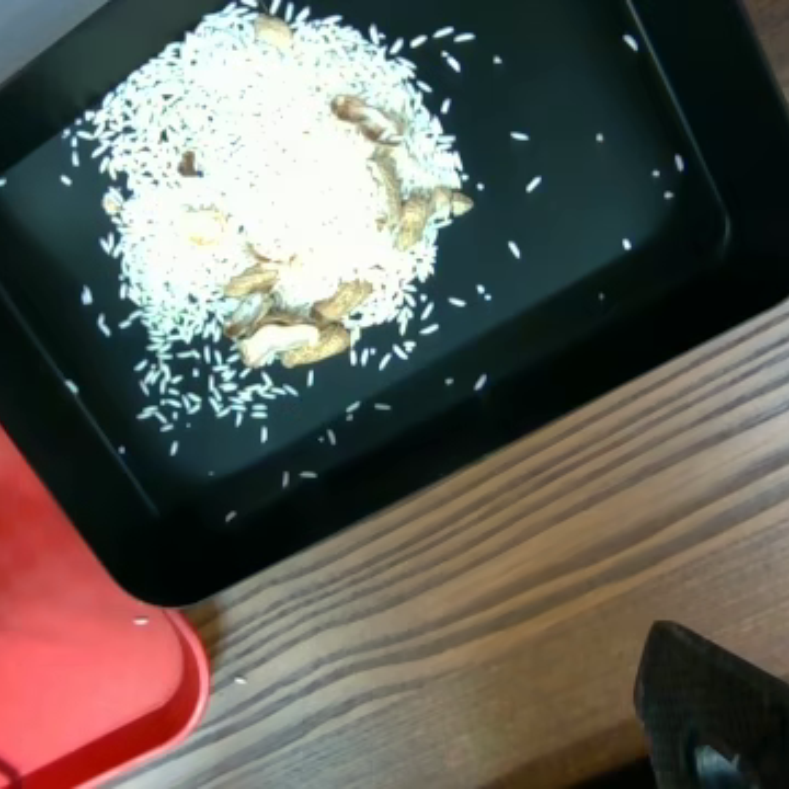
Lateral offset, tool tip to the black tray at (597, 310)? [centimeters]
11.1 centimeters to the right.
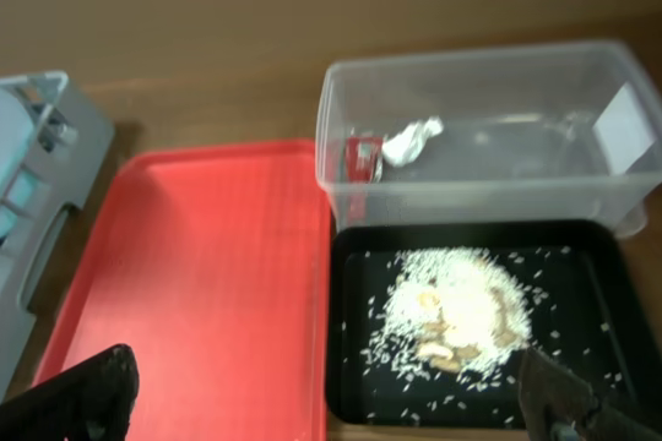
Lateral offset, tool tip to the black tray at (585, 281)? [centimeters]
25.1 centimeters to the right.
